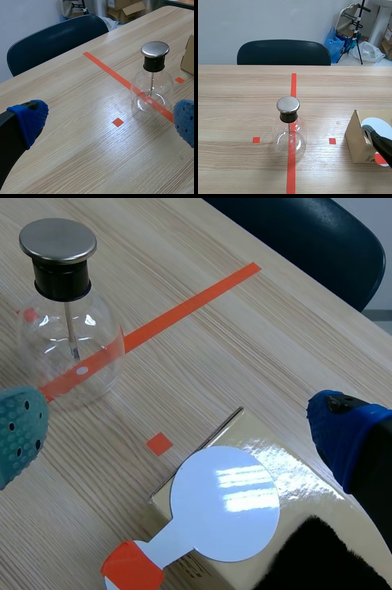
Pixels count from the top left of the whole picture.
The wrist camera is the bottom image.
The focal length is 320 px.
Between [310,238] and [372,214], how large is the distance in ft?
3.077

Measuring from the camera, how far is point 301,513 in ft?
0.661

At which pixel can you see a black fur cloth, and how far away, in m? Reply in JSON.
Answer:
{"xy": [321, 557], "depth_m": 0.185}

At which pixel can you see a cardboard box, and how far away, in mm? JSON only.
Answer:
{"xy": [301, 477], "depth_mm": 215}

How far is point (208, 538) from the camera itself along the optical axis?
0.607 ft

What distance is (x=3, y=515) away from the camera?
264mm

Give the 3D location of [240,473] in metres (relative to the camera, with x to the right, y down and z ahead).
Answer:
(0.029, 0.052, 0.209)

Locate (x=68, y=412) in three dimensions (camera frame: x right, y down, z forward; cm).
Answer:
(-12.6, 1.8, 32.1)

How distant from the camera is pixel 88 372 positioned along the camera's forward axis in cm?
28.7

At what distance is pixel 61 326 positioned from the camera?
0.256 m

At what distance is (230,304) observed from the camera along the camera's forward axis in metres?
0.446

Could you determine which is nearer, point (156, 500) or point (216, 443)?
point (156, 500)

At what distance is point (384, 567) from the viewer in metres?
0.191

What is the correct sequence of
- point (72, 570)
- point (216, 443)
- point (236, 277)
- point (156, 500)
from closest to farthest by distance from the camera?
point (156, 500)
point (216, 443)
point (72, 570)
point (236, 277)

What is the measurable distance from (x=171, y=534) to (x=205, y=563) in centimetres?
2.6

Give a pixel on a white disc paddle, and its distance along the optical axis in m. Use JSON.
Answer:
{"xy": [223, 504], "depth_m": 0.196}

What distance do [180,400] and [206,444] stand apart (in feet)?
0.457

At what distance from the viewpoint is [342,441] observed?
3.68 inches

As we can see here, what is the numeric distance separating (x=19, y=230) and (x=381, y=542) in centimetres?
54.8

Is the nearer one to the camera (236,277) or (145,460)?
(145,460)
